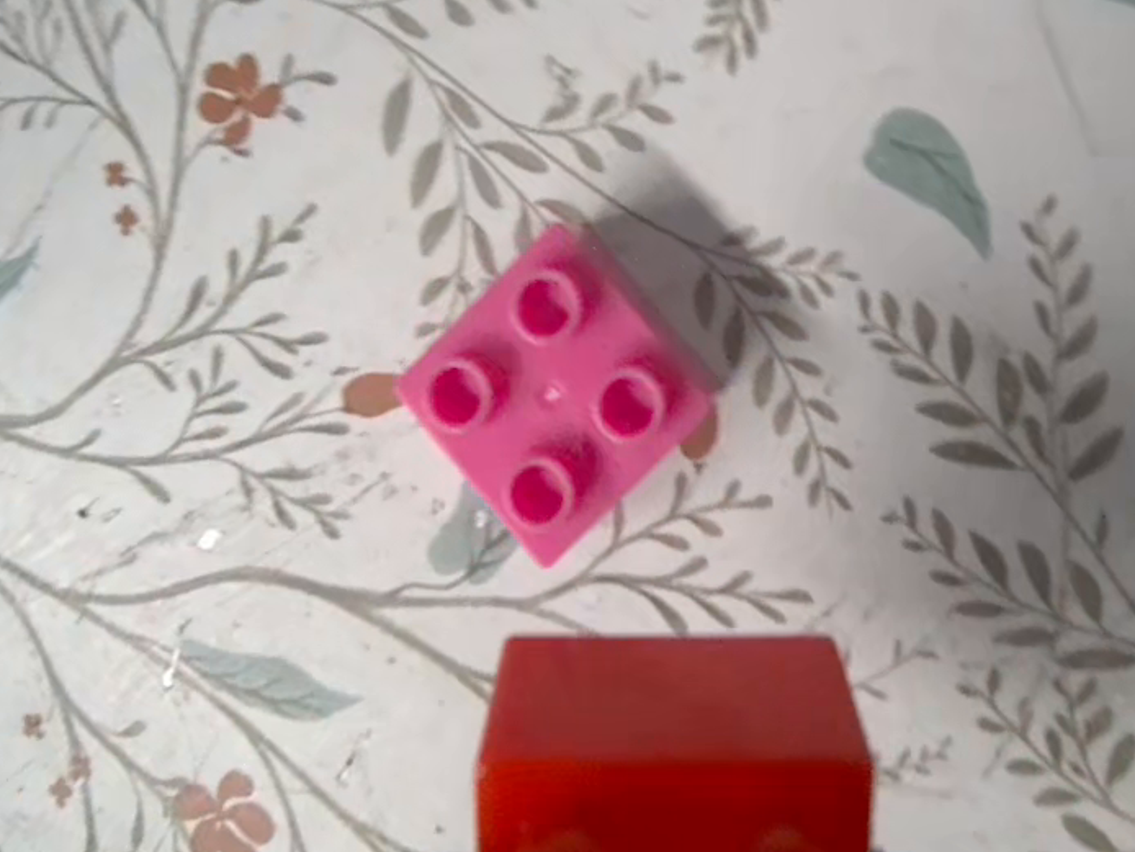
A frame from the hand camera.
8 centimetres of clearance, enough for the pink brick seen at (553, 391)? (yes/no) Yes
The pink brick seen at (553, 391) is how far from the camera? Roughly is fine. ~15 centimetres
